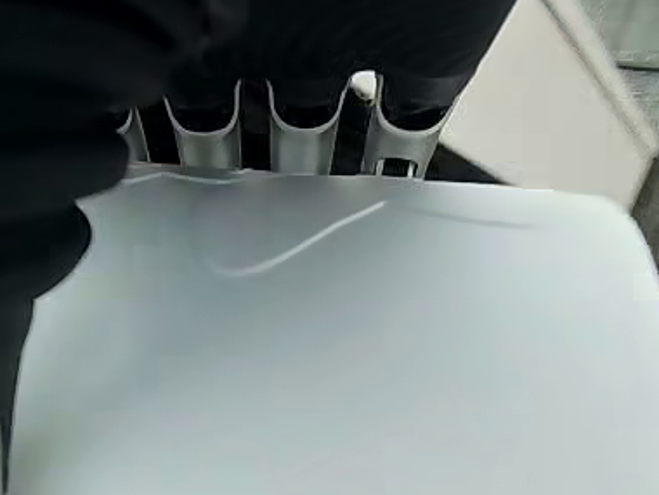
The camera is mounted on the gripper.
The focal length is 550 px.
### Please verify whether the lens is less than 83 mm from the spot at (136, 134). Write 1 for yes and 0 for no.
0

### Depth estimate for the spot at (18, 426), please. Measure in millimetres.
82

### Estimate depth: the spot at (85, 329). Measure in millimetres.
89

### Say the depth of the spot at (214, 197). Measure in millimetres.
102

### need distance the spot at (85, 329) to the spot at (136, 134)
Measure in millimetres.
53

### Report the depth value at the spot at (236, 311). Measure in millimetres.
93

